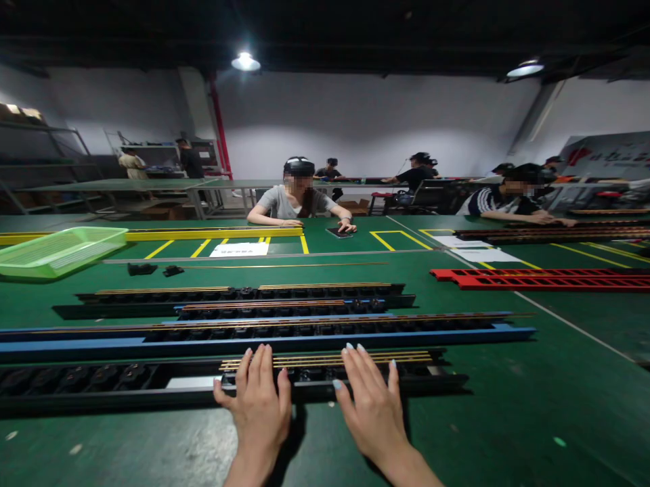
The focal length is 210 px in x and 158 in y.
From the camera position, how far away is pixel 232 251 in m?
0.885

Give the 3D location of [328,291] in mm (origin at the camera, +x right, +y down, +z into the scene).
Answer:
(7, 167, 556)

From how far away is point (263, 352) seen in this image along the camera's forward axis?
33.9cm

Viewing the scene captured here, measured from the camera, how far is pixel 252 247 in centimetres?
93.1

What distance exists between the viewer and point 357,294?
0.560 metres

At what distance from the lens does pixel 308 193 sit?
1.381m

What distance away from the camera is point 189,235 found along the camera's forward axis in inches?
38.24

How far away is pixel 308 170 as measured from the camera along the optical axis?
1.225m

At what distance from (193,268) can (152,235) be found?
40.5cm

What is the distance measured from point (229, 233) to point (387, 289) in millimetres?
773

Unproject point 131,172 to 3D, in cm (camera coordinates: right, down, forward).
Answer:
(-583.1, -285.4, 587.7)

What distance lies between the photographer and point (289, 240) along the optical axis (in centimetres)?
102.3

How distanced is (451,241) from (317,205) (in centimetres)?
86.8

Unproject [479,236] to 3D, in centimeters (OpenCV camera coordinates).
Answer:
(78.4, -4.9, 115.4)

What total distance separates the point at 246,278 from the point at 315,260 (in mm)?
276

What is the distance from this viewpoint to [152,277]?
685 millimetres

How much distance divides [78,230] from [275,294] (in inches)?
46.83
